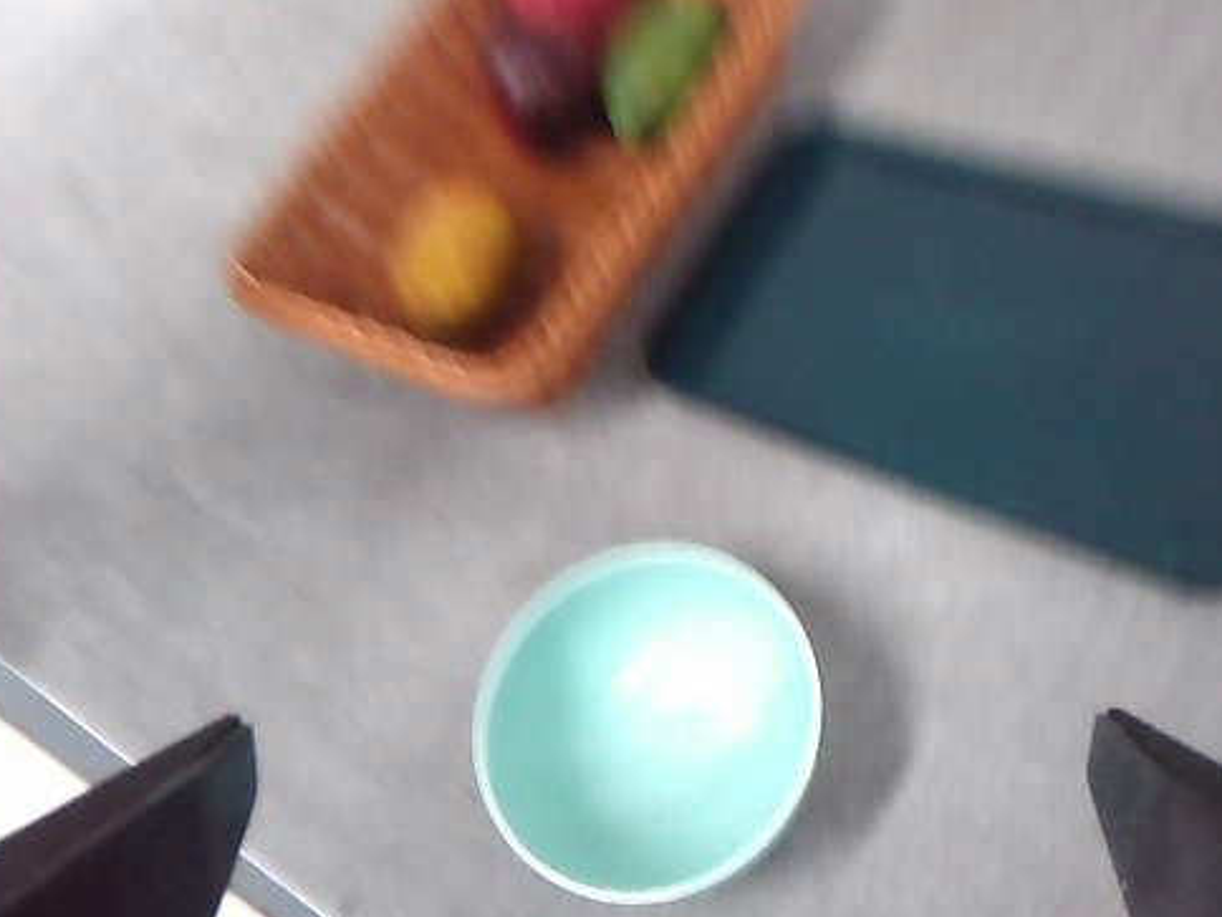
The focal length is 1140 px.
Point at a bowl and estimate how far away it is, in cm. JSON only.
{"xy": [645, 721], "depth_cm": 42.7}
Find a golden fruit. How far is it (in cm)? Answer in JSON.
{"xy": [458, 253], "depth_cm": 50.8}
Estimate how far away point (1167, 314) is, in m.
0.455
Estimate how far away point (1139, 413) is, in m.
0.438
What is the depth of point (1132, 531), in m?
0.416
